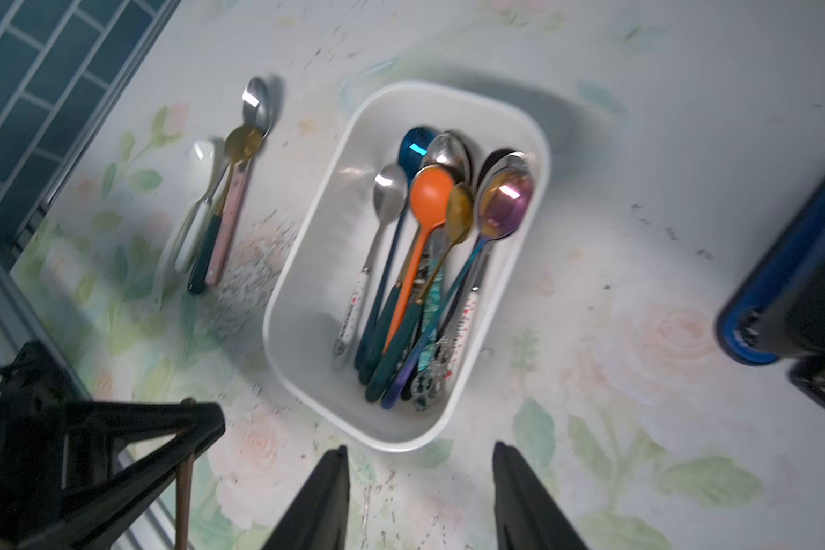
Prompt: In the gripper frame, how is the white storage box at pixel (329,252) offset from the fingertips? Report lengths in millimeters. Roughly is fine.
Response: 76 millimeters left, 63 millimeters down, 240 millimeters forward

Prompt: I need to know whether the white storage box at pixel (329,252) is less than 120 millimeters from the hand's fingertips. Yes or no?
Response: No

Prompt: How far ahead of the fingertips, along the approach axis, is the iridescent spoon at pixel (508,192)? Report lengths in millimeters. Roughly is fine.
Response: 210 millimeters

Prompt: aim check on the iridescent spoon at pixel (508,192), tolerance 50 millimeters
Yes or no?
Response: No

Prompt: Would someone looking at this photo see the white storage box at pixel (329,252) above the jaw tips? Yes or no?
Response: Yes

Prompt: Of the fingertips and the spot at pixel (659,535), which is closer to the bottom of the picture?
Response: The spot at pixel (659,535)

